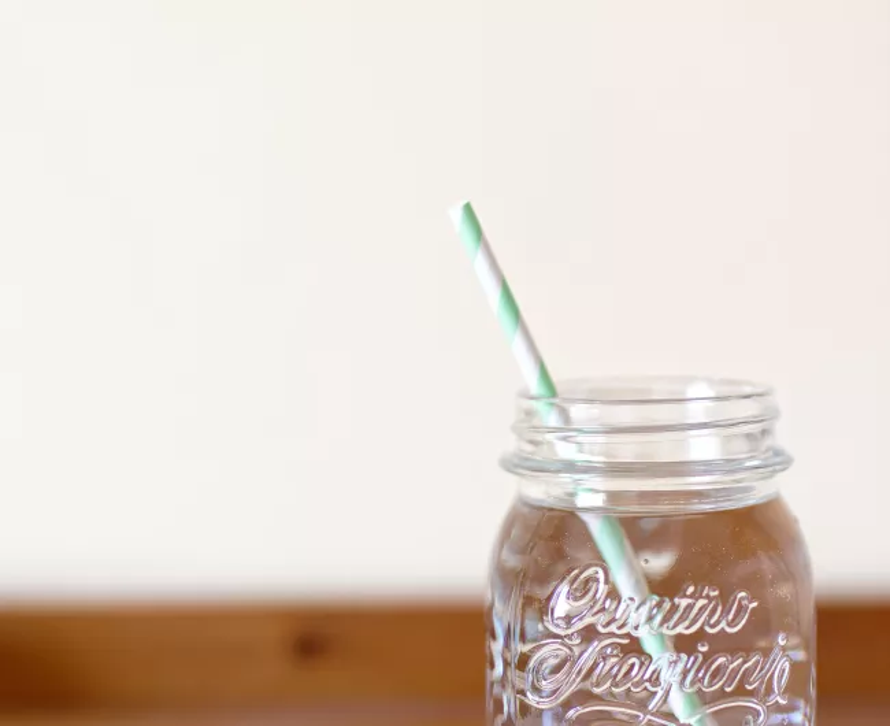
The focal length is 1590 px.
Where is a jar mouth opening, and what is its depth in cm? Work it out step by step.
Position in the image: (652, 389)
Edges: (518, 395), (770, 389)
Size in pixels = sqrt((770 - 518)**2 + (395 - 389)**2) = 252 px
Actual size ~ 6.8 cm
Depth = focal length * actual size / size in pixels = 1590 * 6.8 / 252 = 42.9 cm
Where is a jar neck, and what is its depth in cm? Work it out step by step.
Position in the image: (648, 444)
Edges: (503, 458), (777, 444)
Size in pixels = sqrt((777 - 503)**2 + (458 - 444)**2) = 274 px
Actual size ~ 6.7 cm
Depth = focal length * actual size / size in pixels = 1590 * 6.7 / 274 = 38.9 cm
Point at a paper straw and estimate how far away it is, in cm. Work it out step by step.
Position in the image: (545, 391)
Edges: (459, 206), (693, 719)
Size in pixels = sqrt((693 - 459)**2 + (719 - 206)**2) = 564 px
Actual size ~ 13.8 cm
Depth = focal length * actual size / size in pixels = 1590 * 13.8 / 564 = 38.9 cm
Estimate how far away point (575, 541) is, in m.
0.388
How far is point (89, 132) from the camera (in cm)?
50.8
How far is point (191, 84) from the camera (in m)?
0.504
